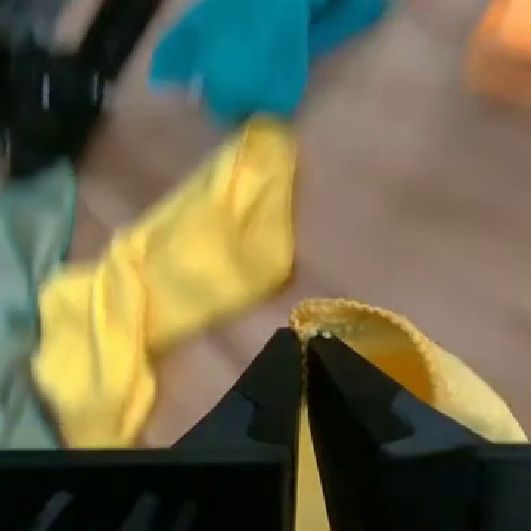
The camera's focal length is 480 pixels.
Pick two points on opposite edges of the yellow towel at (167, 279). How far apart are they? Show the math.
Physical span ≈ 26.6 cm
Opposite edges: (48, 406), (294, 147)
Apparent span = √((294 − 48)² + (406 − 147)²) = 357 px
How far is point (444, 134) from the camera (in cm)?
26.9
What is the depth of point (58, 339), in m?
0.382
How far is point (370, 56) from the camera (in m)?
0.309
